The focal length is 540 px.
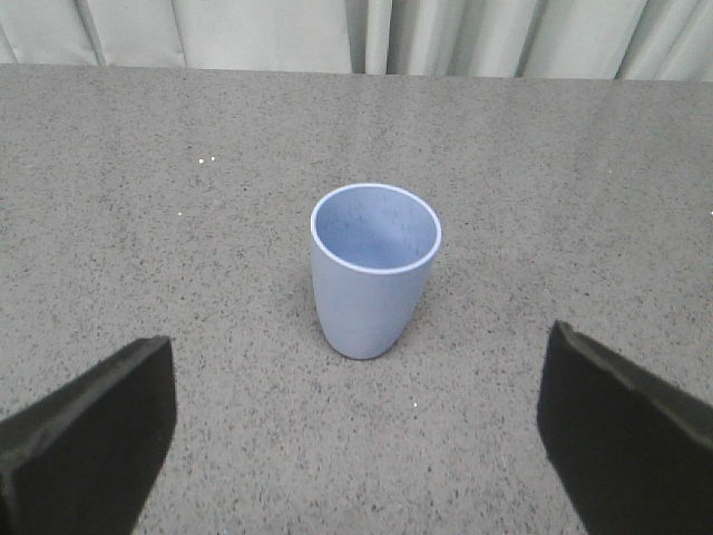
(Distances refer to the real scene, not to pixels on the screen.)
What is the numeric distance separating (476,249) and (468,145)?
0.16 meters

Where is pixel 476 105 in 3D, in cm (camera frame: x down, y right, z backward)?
(-16.1, 14.0, -64.4)

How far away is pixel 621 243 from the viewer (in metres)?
0.49

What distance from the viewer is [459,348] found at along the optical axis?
0.40m

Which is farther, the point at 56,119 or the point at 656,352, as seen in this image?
the point at 56,119

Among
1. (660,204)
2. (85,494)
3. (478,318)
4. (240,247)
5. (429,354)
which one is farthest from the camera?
(660,204)

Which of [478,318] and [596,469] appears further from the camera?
[478,318]

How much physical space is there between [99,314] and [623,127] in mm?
578

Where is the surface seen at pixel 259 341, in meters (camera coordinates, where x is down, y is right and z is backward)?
(0.069, -0.069, -0.383)

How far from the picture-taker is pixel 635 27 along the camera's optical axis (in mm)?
692

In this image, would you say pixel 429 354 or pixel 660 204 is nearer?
pixel 429 354

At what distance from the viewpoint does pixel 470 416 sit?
0.36 metres

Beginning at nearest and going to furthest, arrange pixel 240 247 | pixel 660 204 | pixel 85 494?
pixel 85 494, pixel 240 247, pixel 660 204

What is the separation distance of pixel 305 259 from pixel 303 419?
0.14 m

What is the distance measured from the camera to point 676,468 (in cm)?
7.0

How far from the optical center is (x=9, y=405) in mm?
335

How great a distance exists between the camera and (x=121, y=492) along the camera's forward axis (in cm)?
8.1

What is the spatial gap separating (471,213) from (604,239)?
11.9 cm

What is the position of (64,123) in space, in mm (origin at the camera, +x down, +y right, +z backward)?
(-118, -289, -544)

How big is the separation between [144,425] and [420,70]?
66.9 cm

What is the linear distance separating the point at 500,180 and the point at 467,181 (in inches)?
1.38

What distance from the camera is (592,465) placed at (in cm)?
8.5

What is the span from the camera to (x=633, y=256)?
48.0cm
